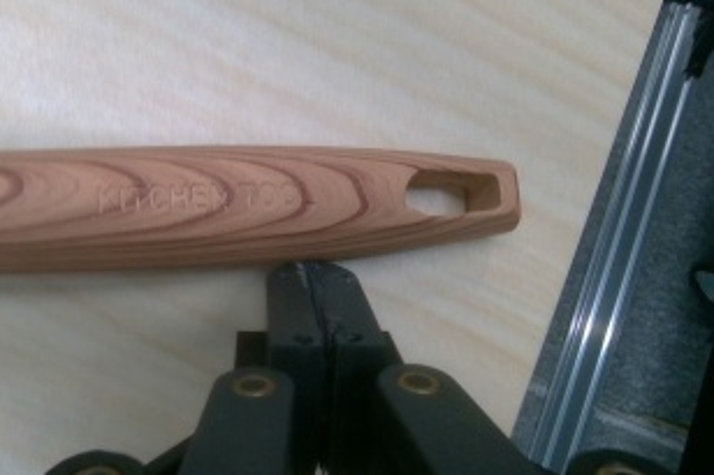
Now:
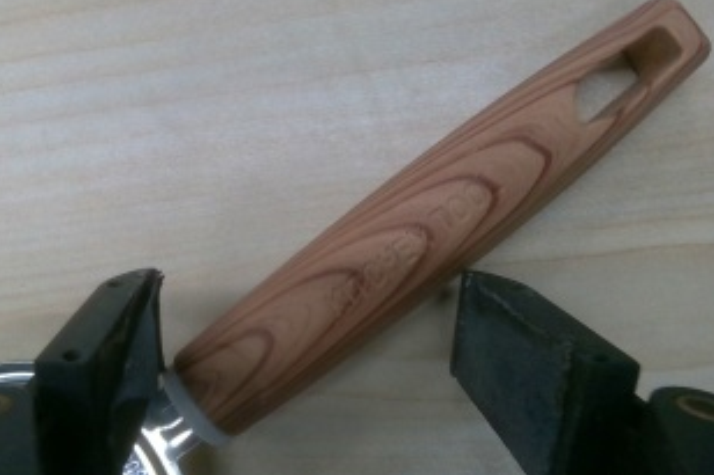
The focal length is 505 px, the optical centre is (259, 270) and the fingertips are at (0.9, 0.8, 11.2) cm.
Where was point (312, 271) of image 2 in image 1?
[107, 161]
